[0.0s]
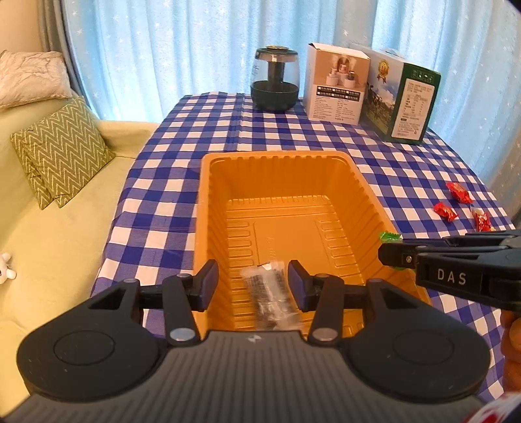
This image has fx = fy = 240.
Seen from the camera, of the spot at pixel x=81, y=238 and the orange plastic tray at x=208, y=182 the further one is the spot at pixel x=81, y=238.
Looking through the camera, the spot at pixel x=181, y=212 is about 33 cm away.
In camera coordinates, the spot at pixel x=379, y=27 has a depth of 59 cm.
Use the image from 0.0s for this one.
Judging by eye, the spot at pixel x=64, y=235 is 69 cm from the camera.
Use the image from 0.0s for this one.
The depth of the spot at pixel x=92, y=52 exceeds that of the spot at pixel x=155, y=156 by 39 cm.
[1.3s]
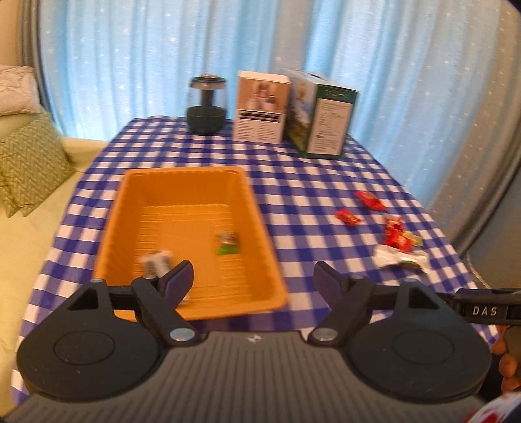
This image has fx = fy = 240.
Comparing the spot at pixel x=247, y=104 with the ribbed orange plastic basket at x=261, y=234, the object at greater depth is the spot at pixel x=247, y=104.
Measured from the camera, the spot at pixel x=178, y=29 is 72 cm away.
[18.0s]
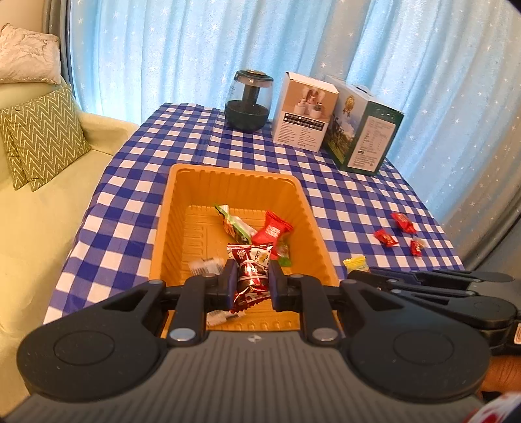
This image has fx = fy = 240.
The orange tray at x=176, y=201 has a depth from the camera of 34 cm.
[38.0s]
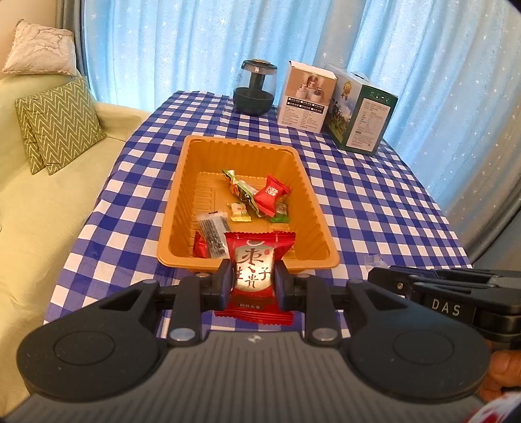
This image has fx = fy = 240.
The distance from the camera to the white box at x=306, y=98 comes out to 63 cm.
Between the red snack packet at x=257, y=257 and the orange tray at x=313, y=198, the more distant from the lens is the orange tray.
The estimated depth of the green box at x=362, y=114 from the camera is 57 cm.
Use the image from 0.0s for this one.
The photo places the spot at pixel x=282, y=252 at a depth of 29 cm.
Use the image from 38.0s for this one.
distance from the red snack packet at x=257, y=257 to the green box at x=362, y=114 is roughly 58 cm
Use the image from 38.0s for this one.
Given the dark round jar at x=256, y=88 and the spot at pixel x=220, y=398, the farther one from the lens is the dark round jar at x=256, y=88.
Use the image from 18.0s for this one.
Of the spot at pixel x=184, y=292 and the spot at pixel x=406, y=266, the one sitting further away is the spot at pixel x=406, y=266.
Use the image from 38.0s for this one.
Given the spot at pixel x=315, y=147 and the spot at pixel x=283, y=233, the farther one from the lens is the spot at pixel x=315, y=147.
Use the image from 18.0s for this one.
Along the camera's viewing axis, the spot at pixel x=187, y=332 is 6 cm out.
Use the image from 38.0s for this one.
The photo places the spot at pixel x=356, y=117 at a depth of 58 cm.
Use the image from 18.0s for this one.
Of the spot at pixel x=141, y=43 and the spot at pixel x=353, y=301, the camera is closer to the spot at pixel x=353, y=301.
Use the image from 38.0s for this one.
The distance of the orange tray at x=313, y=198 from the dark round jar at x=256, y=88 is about 47 cm.
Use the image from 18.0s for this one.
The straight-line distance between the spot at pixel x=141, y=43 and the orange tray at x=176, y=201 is 91 cm.
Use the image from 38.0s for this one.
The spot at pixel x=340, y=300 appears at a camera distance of 9 cm.
